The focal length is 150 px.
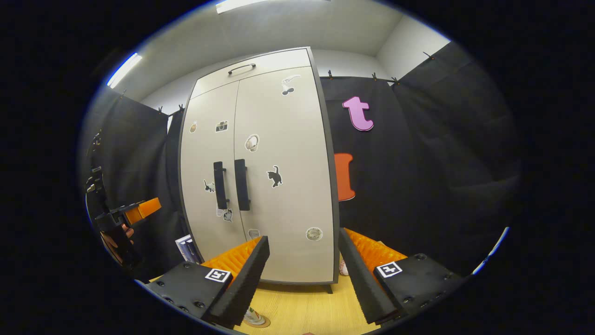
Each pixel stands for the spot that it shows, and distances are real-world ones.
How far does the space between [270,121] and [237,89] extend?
209mm

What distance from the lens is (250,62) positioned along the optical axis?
0.415 m

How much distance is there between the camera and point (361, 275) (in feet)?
0.213

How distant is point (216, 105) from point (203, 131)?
11.2 cm

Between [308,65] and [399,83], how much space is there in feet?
3.067

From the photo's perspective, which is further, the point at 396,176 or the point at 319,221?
the point at 396,176

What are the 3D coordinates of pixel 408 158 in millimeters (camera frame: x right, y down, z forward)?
(753, -97, 798)

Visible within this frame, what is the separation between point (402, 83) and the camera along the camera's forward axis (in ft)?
2.380

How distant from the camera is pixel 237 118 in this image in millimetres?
394

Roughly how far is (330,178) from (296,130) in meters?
0.164

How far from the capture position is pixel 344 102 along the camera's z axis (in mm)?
883

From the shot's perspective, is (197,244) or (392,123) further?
(392,123)

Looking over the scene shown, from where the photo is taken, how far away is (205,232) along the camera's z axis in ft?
1.307

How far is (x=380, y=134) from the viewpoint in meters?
0.848

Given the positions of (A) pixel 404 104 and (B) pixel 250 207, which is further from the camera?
(A) pixel 404 104

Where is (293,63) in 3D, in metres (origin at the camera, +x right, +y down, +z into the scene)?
(-0.015, -0.424, 0.386)

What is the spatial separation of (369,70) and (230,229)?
204.5 centimetres

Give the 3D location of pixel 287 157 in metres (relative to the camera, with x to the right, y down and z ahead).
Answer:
(-0.025, -0.037, 0.372)

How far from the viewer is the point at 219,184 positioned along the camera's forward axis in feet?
1.174

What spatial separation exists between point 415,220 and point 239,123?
4.012 ft

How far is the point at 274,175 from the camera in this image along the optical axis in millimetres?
376
